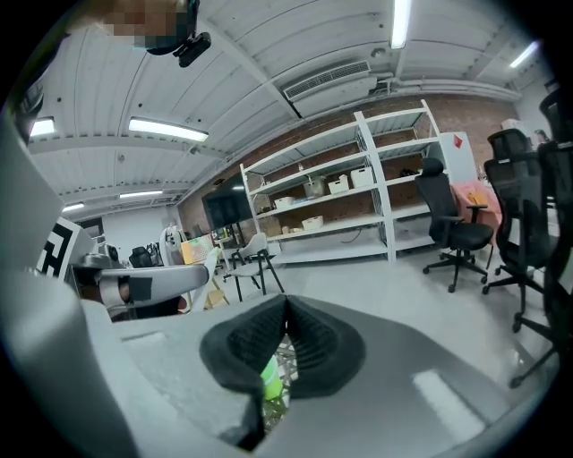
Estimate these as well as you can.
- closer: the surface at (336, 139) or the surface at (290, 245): The surface at (336, 139).
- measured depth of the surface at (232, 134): 8.1 feet.
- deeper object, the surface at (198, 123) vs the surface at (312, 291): The surface at (198, 123).
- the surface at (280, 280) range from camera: 6.4 feet.
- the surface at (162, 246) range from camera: 3.4 feet.
